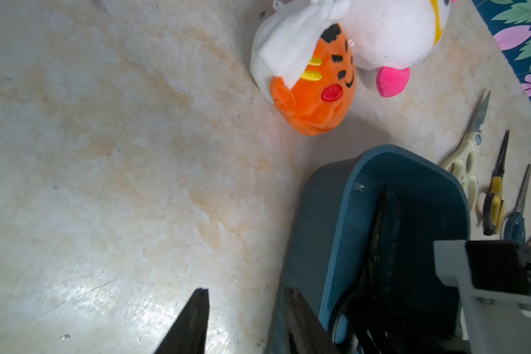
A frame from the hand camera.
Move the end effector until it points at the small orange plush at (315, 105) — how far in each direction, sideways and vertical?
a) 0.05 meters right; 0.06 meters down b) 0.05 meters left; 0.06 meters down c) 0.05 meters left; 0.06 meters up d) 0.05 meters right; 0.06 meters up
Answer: d) 0.05 meters right; 0.06 meters up
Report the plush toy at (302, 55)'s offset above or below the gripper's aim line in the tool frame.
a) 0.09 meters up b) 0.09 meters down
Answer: a) 0.09 meters up
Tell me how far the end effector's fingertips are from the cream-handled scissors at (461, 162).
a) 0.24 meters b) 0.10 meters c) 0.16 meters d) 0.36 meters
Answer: d) 0.36 meters
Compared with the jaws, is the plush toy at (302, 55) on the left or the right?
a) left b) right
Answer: b) right
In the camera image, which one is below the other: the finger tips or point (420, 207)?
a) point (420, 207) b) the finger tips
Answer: b) the finger tips
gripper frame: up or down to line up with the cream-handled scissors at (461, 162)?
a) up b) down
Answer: b) down
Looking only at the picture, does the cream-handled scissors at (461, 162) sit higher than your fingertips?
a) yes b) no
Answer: a) yes
